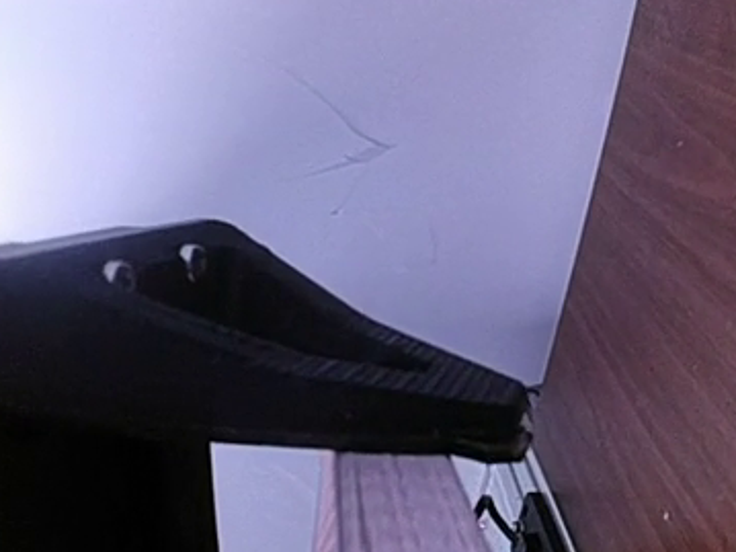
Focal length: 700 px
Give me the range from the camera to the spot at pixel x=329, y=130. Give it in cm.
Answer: Somewhere near 50.3 cm.
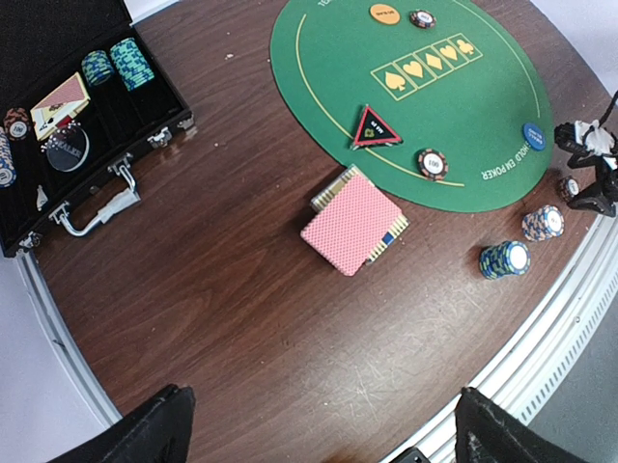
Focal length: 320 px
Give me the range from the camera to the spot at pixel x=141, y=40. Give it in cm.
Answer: Somewhere near 33.9 cm.
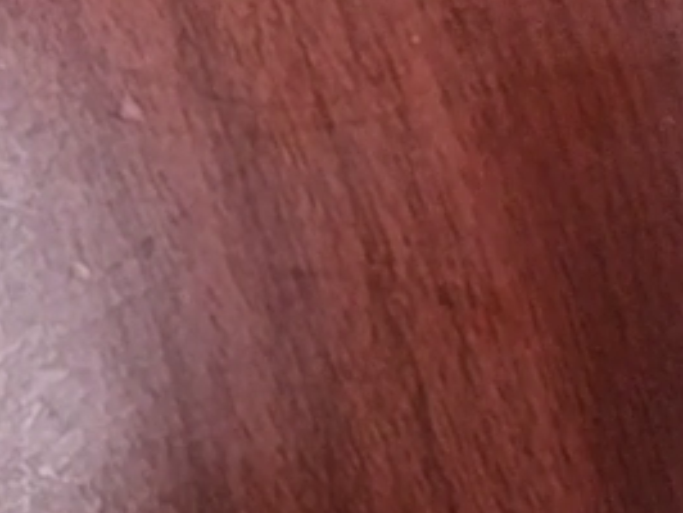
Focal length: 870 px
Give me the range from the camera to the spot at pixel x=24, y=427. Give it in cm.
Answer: Somewhere near 9.9 cm.
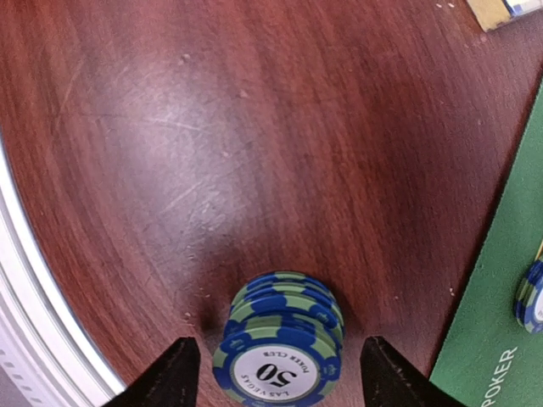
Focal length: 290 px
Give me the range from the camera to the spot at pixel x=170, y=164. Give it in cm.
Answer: Somewhere near 9.0 cm.
